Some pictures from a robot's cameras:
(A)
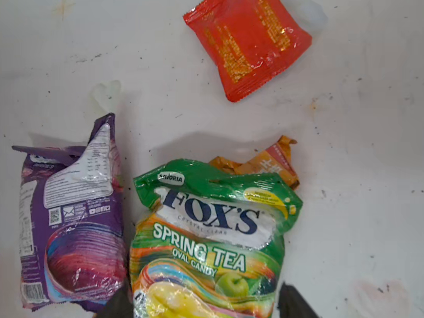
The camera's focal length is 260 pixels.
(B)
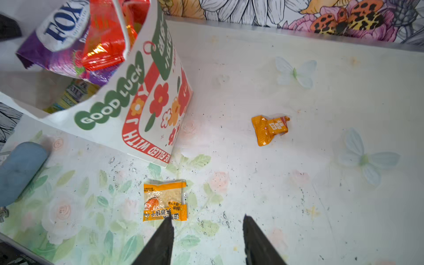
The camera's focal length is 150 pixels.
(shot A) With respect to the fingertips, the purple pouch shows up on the left side of the frame.
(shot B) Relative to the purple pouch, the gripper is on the right.
